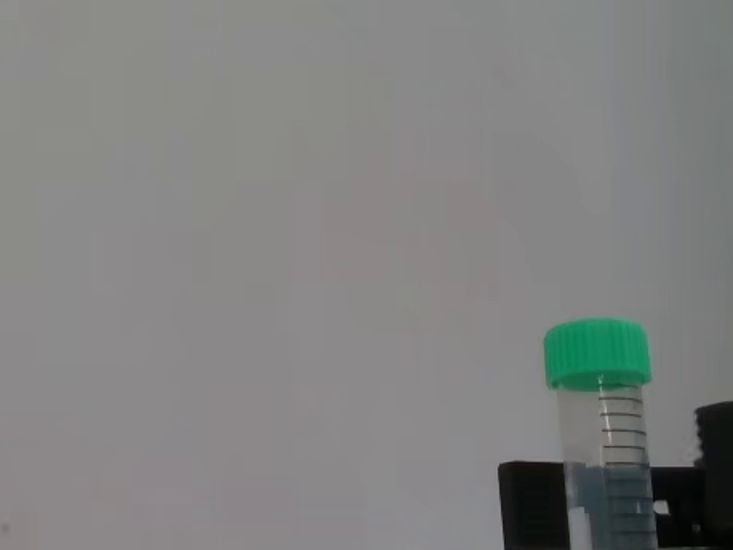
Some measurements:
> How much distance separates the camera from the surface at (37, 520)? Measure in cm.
45.2 cm
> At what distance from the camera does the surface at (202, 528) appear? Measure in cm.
51.4 cm
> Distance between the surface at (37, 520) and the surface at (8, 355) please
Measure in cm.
7.6 cm
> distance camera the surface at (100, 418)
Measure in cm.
47.8 cm
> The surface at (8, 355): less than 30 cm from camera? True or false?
False
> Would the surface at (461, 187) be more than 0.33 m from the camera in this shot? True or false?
True
